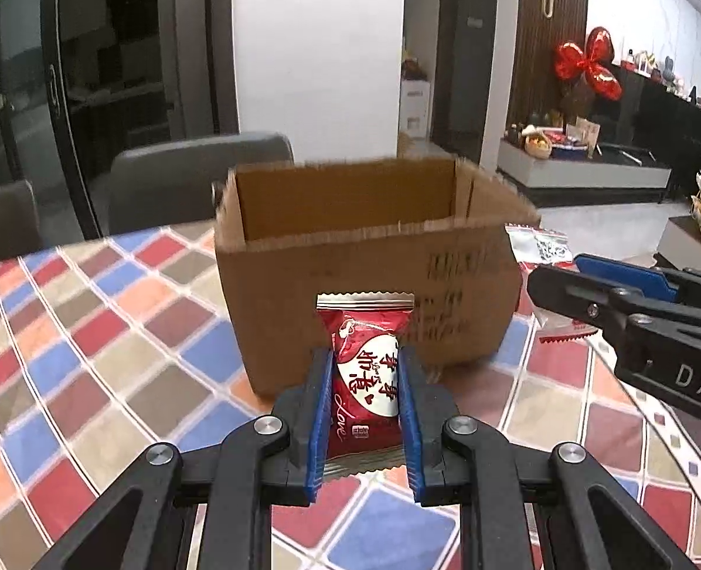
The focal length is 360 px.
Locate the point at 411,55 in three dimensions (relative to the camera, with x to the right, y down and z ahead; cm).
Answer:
(62.9, -241.0, 320.5)

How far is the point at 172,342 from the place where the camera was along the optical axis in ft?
1.124

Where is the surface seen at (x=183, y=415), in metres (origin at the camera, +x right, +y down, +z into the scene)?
(-0.146, 0.115, 0.277)

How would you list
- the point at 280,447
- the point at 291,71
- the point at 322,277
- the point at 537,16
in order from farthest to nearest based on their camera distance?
the point at 537,16 > the point at 291,71 > the point at 322,277 > the point at 280,447

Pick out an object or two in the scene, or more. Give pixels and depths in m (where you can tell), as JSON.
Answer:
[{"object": "red snack packet", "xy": [366, 372], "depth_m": 0.115}, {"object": "checkered tablecloth", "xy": [47, 336]}]

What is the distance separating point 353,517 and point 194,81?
4.654ft

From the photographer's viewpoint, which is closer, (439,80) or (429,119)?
(439,80)

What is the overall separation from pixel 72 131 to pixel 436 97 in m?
3.030

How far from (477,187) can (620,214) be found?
9.104ft

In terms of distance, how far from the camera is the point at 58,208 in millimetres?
1339

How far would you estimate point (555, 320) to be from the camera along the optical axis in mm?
136

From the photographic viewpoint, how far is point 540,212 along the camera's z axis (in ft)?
6.974

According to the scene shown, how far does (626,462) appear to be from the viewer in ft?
0.718

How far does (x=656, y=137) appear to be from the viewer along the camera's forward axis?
7.449 feet

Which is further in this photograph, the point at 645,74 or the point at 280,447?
the point at 645,74

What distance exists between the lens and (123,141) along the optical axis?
8.500ft

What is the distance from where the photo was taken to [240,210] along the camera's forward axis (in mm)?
332

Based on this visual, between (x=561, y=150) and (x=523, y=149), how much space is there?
27.7cm
